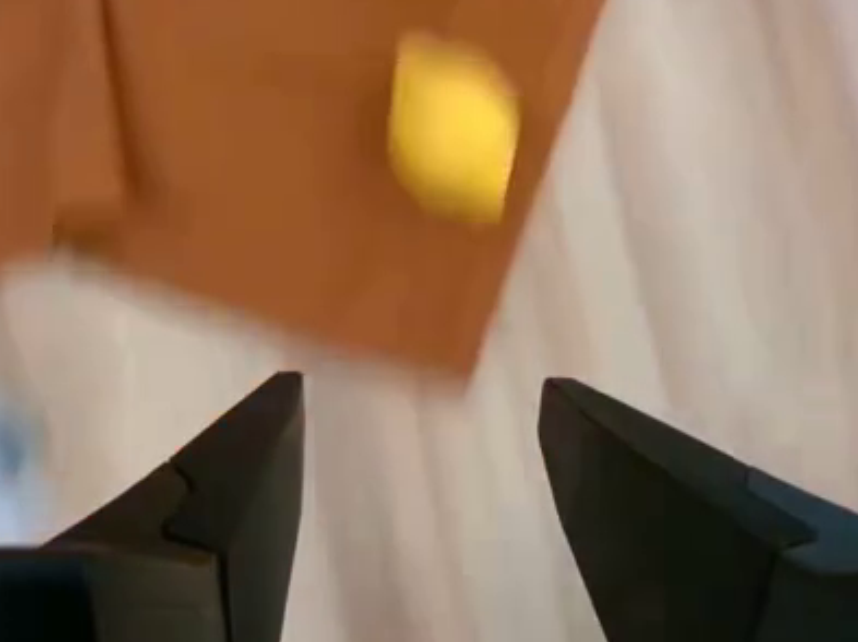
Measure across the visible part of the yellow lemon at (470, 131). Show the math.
Real span ≈ 4.3 cm
Edge pixels: (392, 121), (516, 138)
Apparent span = sqrt((516 - 392)^2 + (138 - 121)^2) = 125 px
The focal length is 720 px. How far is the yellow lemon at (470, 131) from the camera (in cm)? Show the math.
Depth = focal length * real span / apparent span = 720 * 4.3 / 125 = 24.8 cm
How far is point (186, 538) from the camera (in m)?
0.060
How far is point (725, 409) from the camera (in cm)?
27.0
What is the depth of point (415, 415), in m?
0.283
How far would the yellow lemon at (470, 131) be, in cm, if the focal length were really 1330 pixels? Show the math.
Depth = focal length * real span / apparent span = 1330 * 4.3 / 125 = 45.8 cm
